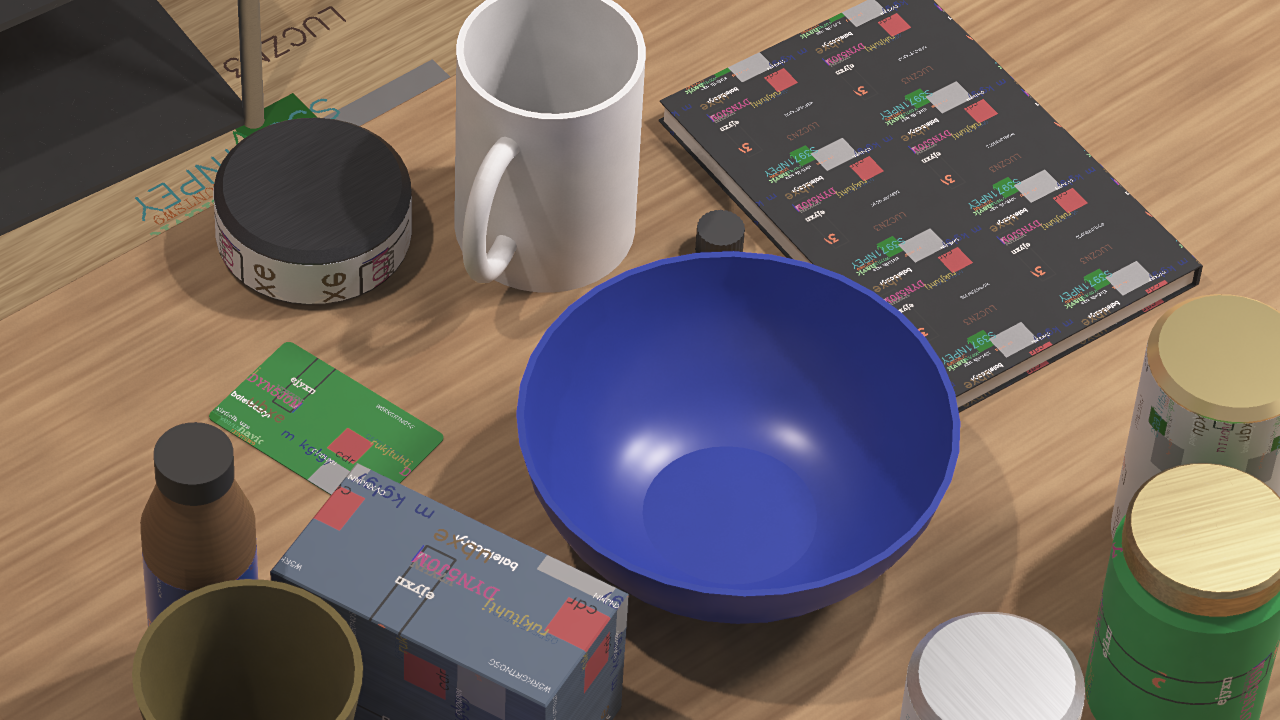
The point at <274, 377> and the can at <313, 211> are 7 cm apart.
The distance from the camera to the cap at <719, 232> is 185 cm.
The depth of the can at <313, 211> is 183 cm.
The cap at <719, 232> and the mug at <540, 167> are 10 cm apart.
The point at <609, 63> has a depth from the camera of 183 cm.
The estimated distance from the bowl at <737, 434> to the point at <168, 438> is 29 cm.
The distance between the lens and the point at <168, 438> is 161 cm.
